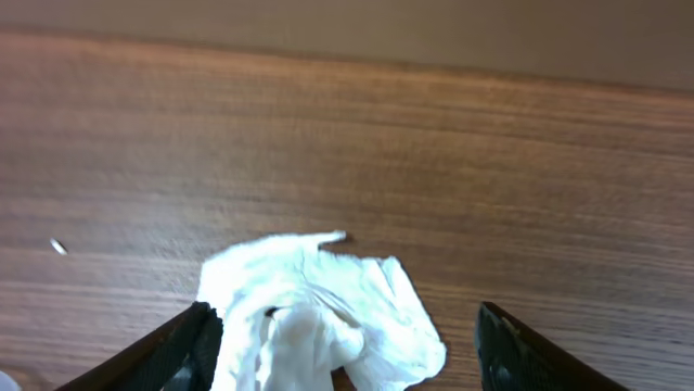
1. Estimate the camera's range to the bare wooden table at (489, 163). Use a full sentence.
The camera depth at the bare wooden table at (489, 163) is 15.3 centimeters.
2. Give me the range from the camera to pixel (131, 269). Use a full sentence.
The depth of pixel (131, 269) is 14.5 centimeters.
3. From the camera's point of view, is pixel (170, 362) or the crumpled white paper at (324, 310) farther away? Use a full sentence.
Between pixel (170, 362) and the crumpled white paper at (324, 310), the one that lies farther from the camera is the crumpled white paper at (324, 310).
